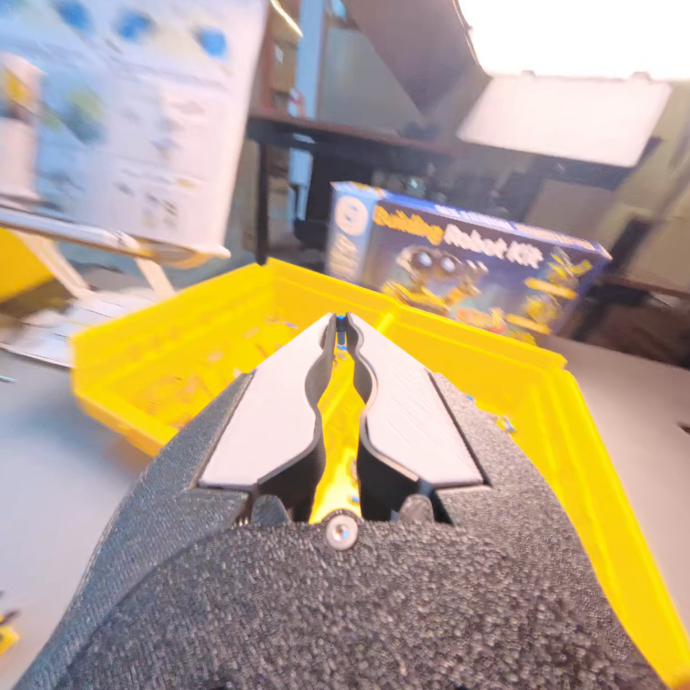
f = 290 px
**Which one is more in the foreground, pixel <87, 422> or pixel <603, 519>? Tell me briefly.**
Going with pixel <603, 519>.

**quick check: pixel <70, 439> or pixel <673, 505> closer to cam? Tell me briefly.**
Pixel <70, 439>.

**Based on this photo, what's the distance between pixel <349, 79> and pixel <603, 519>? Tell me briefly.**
Approximately 387.3 cm.

